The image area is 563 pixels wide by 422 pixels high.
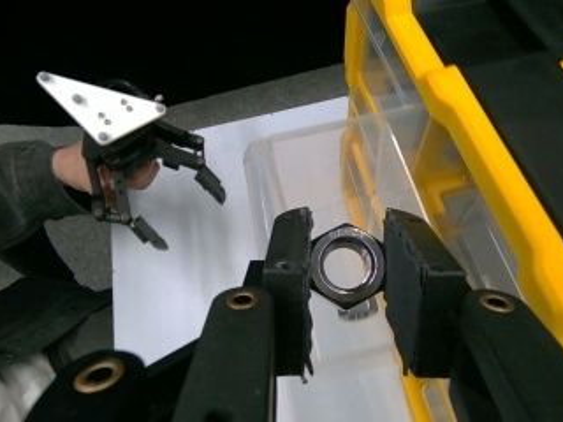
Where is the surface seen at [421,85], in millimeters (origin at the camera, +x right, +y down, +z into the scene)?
(74, -66, 196)

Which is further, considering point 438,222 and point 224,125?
point 224,125

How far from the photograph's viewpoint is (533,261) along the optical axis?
0.455ft

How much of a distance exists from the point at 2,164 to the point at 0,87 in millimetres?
935

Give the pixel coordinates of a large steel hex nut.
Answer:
(347, 262)

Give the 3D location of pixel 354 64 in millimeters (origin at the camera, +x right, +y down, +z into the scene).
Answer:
(63, -126, 323)

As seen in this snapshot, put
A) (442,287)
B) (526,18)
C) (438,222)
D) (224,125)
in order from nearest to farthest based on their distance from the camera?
1. (442,287)
2. (526,18)
3. (438,222)
4. (224,125)

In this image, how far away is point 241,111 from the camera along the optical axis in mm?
1395

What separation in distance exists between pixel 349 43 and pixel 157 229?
34.3cm

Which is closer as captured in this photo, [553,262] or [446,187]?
[553,262]

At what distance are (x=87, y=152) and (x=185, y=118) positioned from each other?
1088mm

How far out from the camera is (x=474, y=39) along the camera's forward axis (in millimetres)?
205

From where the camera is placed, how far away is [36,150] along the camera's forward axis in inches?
17.39

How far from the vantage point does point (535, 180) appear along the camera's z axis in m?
0.152

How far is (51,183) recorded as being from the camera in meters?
0.436

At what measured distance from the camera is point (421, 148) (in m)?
0.239

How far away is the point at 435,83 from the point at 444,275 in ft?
0.475

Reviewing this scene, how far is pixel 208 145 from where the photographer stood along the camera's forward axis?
1.918ft
